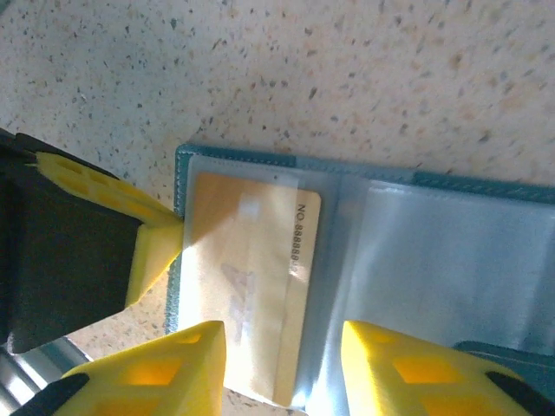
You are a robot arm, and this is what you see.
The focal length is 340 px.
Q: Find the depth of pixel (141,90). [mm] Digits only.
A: 159
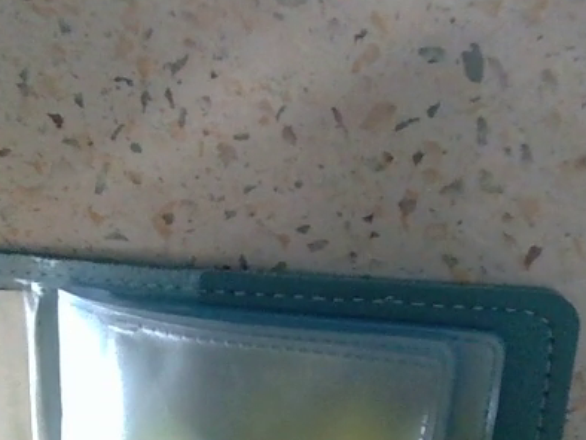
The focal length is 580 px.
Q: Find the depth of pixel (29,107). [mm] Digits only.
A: 94
